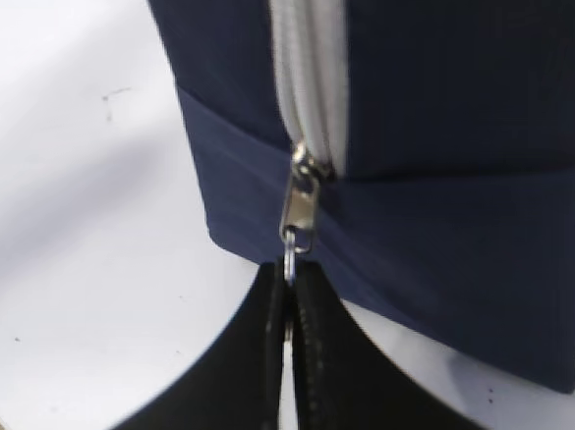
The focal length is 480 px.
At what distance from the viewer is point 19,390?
0.191 metres

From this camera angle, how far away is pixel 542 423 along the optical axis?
5.99 inches

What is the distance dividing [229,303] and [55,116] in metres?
0.186

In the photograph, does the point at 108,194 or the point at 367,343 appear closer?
the point at 367,343

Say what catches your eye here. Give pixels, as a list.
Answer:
- zipper slider (299,204)

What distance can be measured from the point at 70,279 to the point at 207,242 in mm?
63

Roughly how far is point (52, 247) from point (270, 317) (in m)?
0.180

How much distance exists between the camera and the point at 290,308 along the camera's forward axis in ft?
0.346

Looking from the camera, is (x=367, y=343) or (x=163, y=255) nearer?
(x=367, y=343)

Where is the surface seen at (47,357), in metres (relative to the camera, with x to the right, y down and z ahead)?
(-0.096, 0.057, 0.198)

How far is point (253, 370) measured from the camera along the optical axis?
75 mm

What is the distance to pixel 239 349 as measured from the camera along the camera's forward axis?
8.1cm

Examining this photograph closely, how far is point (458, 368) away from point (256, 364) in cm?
11.4

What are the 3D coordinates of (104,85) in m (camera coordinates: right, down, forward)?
(-0.119, -0.084, 0.313)

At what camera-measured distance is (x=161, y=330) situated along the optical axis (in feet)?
0.645

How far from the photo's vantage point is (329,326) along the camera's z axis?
0.289 ft

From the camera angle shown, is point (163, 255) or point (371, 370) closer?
point (371, 370)

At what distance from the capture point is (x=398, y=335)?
177 mm
